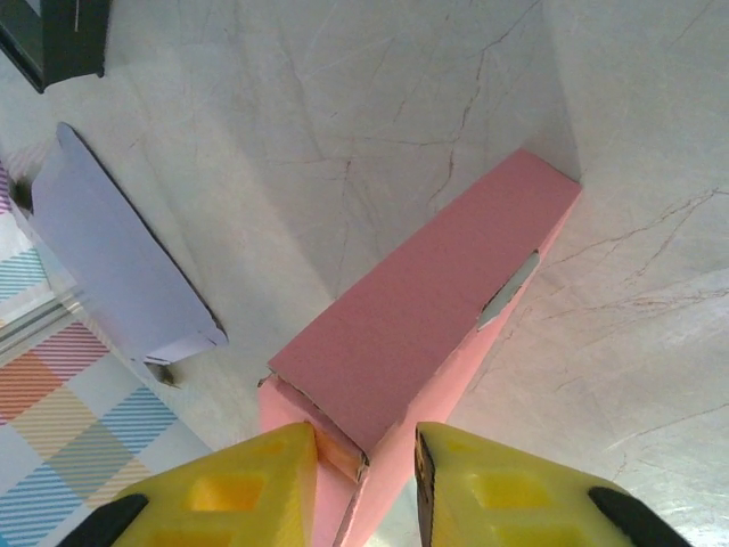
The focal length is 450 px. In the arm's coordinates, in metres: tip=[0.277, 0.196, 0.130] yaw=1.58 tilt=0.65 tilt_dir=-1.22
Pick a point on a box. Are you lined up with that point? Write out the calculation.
Box: pixel (423, 308)
Spot straight below the gripper: (366, 444)
Offset right in the image ≈ -0.007 m (measured parallel to the ground, though from here the point appears right of the landing spot)
Offset up in the image ≈ 0.009 m
Image right, in the arm's axes = (cos(yaw), sin(yaw)) = (cos(1.58), sin(1.58)) = (-0.009, 1.000)
Image up, in the arm's axes = (-sin(yaw), cos(yaw)) = (-1.000, -0.009)
Move = offset right × image right + offset up × image up = -0.007 × (-0.009, 1.000) + 0.009 × (-1.000, -0.009) = (-0.009, -0.007) m
Target = tip + move = (0.277, 0.196) + (-0.009, -0.007) = (0.268, 0.189) m
Distance to move = √((-0.009)² + (-0.007)²) = 0.011 m
Lined up (within 0.02 m)? 0.011 < 0.02, so yes
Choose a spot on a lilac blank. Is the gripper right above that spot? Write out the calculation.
Lilac blank: pixel (115, 263)
Spot straight below the gripper: (366, 444)
Offset right in the image ≈ -0.390 m
Offset up in the image ≈ -0.180 m (measured parallel to the ground, though from here the point appears above the landing spot)
Image right, in the arm's axes = (cos(yaw), sin(yaw)) = (cos(1.58), sin(1.58)) = (-0.009, 1.000)
Image up, in the arm's axes = (-sin(yaw), cos(yaw)) = (-1.000, -0.009)
Move = offset right × image right + offset up × image up = -0.390 × (-0.009, 1.000) + (-0.180) × (-1.000, -0.009) = (0.184, -0.388) m
Target = tip + move = (0.277, 0.196) + (0.184, -0.388) = (0.461, -0.192) m
Distance to move = √(0.184² + (-0.388)²) = 0.429 m
Lined up (within 0.02 m)? 0.429 ≥ 0.02, so no
